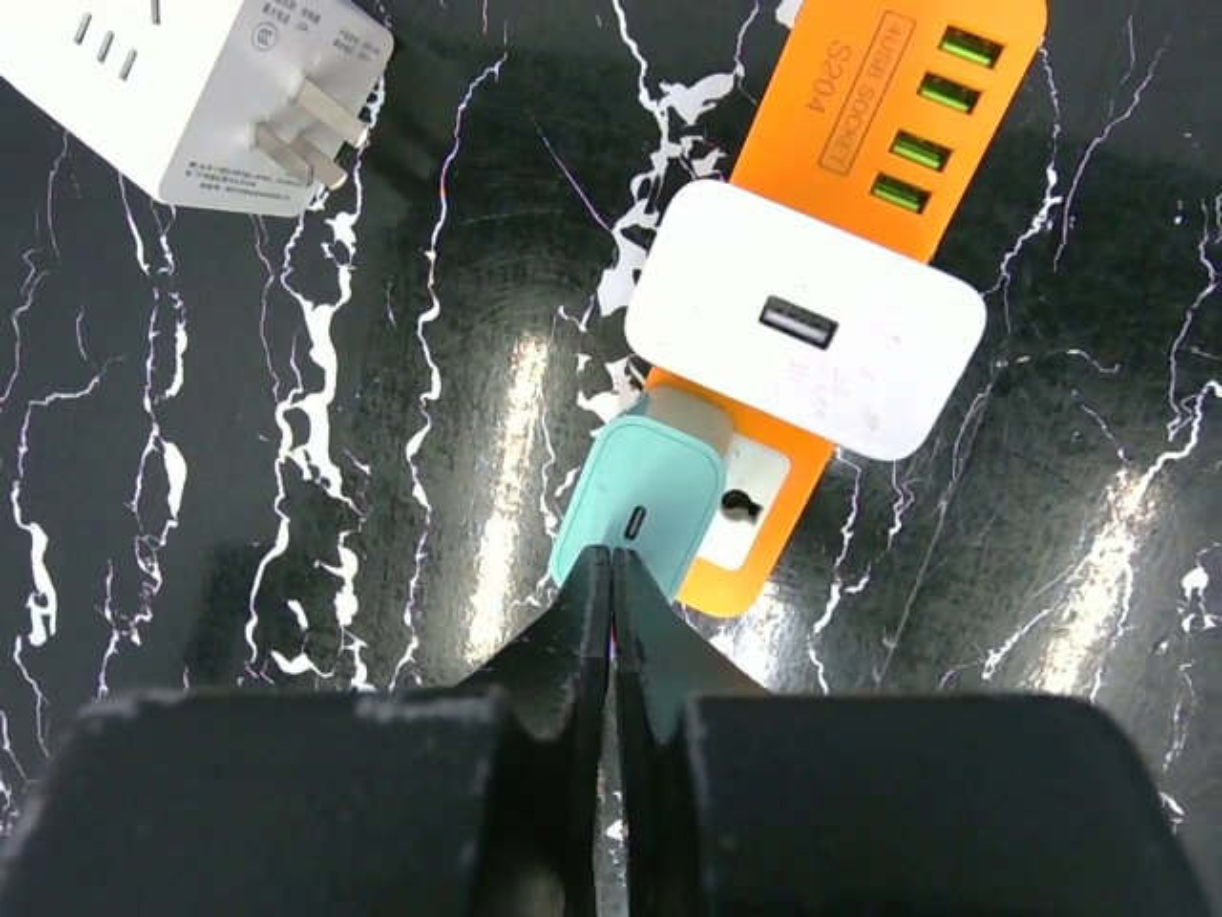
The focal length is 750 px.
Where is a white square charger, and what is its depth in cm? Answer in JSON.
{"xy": [806, 316], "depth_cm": 12.1}
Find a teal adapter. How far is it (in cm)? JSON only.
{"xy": [640, 501], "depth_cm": 14.7}
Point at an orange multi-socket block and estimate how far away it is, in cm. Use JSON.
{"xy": [915, 115], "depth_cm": 15.8}
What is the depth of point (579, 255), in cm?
21.2
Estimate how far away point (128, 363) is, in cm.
25.1
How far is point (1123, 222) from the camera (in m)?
0.183
